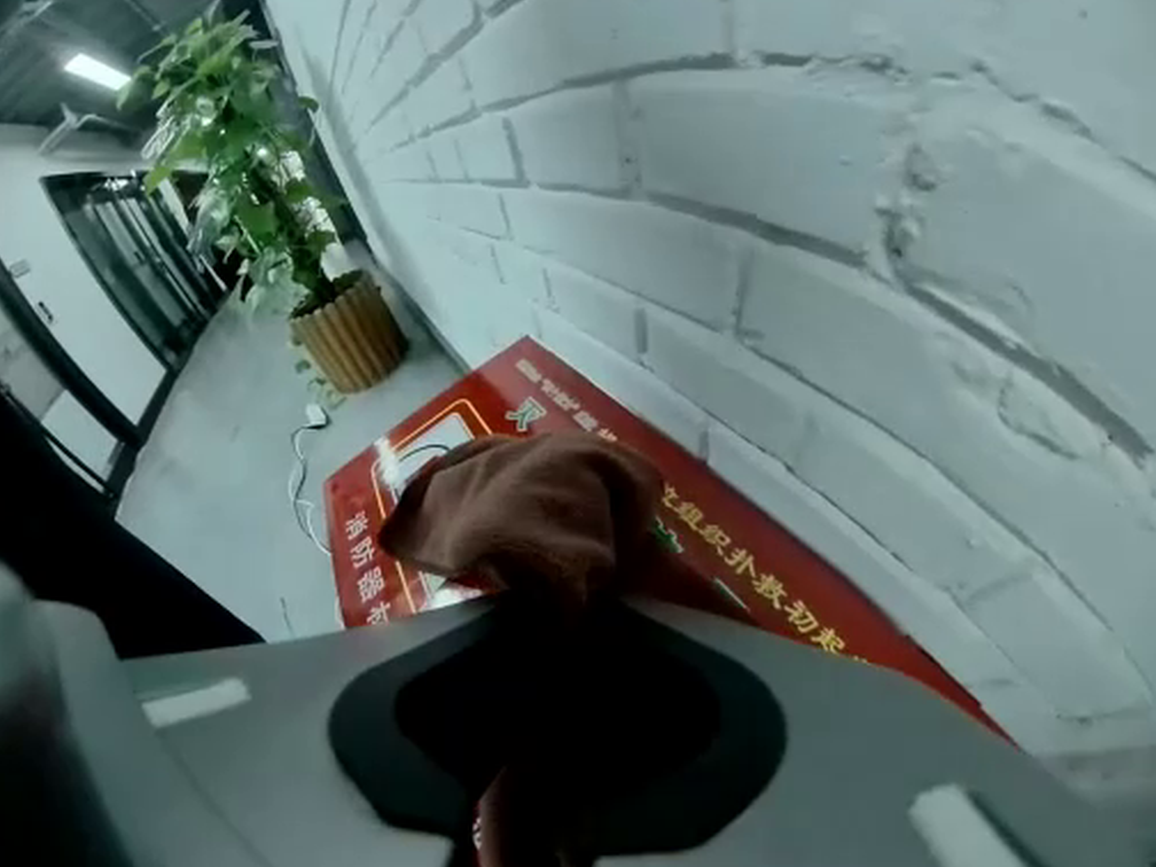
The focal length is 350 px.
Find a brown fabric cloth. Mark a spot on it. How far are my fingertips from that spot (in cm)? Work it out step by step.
Where the fingertips would meet: pixel (553, 599), depth ~ 10.7 cm
Brown fabric cloth: pixel (551, 517), depth ~ 10.2 cm
Forward = object depth - fingertip depth = 10.2 - 10.7 = -0.5 cm
Right of the fingertips ~ 0.0 cm
Down from the fingertips ~ -2.9 cm
Total distance = sqrt(forward**2 + right**2 + down**2) = sqrt((-0.5)**2 + 0.0**2 + (-2.9)**2) = 2.9 cm
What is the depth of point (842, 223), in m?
0.077
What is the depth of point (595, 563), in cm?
9.9
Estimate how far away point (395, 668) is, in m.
0.061
